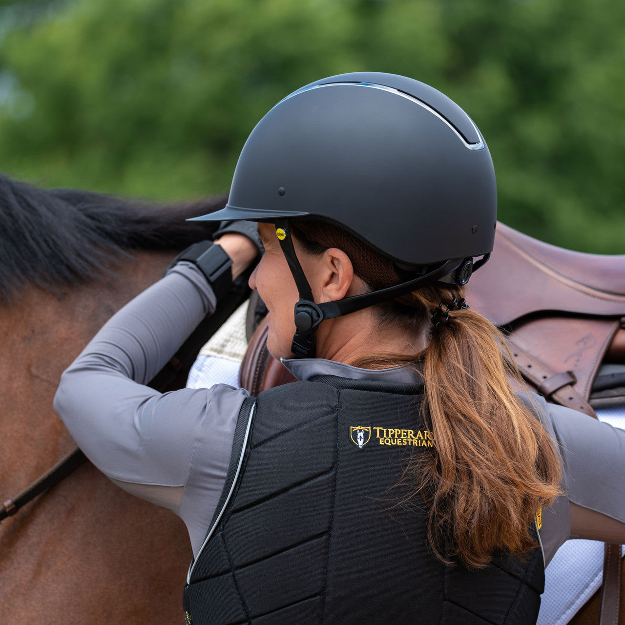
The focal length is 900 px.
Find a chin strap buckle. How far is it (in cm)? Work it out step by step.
Position in the image: (305, 328)
Opposite edges: (302, 357), (309, 301)
Size in pixels = sqrt((309 - 302)^2 + (357 - 301)^2) = 56 px
Actual size ≈ 5.7 cm
Distance = focal length * actual size / size in pixels = 900 * 5.7 / 56 = 91.6 cm
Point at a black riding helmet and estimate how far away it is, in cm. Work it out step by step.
Position in the image: (369, 182)
Opposite edges: (239, 156), (494, 207)
Size in pixels = sqrt((494 - 239)^2 + (207 - 156)^2) = 260 px
Actual size ≈ 26.6 cm
Distance = focal length * actual size / size in pixels = 900 * 26.6 / 260 = 92.1 cm
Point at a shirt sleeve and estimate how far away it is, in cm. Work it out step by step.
Position in the image: (146, 412)
Opposite edges: (138, 296), (189, 529)
Size in pixels = sqrt((189 - 138)^2 + (529 - 296)^2) = 239 px
Actual size ≈ 23.1 cm
Distance = focal length * actual size / size in pixels = 900 * 23.1 / 239 = 87.0 cm
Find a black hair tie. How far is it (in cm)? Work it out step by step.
Position in the image: (446, 310)
Opposite edges: (432, 322), (465, 299)
Size in pixels = sqrt((465 - 432)^2 + (322 - 299)^2) = 40 px
Actual size ≈ 4.0 cm
Distance = focal length * actual size / size in pixels = 900 * 4.0 / 40 = 90.0 cm
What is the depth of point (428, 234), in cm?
91.5
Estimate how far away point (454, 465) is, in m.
0.81
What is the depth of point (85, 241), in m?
1.18
